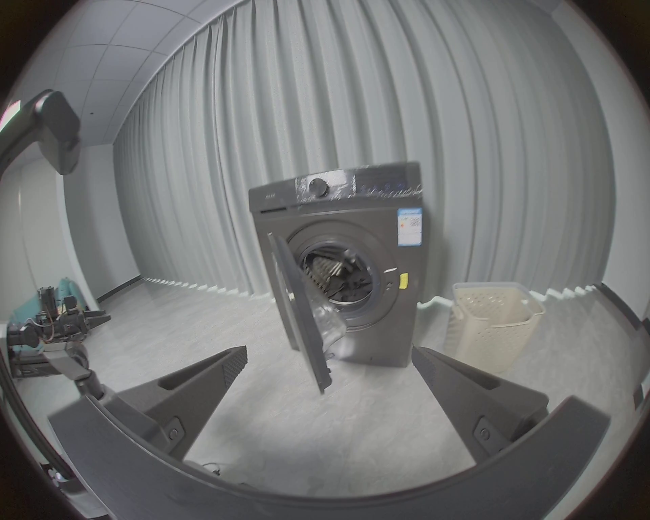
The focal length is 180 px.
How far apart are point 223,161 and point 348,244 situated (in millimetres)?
1208

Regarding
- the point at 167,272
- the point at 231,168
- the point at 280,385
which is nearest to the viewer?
the point at 280,385

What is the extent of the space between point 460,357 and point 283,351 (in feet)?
2.87

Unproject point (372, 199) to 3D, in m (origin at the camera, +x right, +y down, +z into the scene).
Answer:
(0.131, -0.170, 0.473)

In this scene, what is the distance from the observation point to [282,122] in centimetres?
90.8

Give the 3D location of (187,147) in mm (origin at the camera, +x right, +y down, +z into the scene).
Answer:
(-1232, -1003, 1144)

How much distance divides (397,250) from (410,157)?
0.67m

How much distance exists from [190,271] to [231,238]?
1003mm

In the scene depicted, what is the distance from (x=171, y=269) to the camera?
74.80 inches

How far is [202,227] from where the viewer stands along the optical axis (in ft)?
4.72

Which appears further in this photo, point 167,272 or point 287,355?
point 167,272

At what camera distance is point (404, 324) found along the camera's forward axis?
59.7 centimetres

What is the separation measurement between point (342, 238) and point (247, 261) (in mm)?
1093

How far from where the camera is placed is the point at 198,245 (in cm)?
156.1

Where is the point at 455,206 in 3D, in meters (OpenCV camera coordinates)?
(0.747, -0.307, 0.847)

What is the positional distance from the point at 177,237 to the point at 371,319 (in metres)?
2.15

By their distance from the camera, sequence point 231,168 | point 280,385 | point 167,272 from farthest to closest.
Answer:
point 167,272
point 231,168
point 280,385

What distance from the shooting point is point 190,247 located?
1603mm

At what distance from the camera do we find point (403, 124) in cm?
77.4

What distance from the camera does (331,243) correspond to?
1.873ft

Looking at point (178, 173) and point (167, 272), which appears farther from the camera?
point (167, 272)

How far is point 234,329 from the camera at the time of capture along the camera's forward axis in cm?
111.2

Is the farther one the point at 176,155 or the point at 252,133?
the point at 176,155
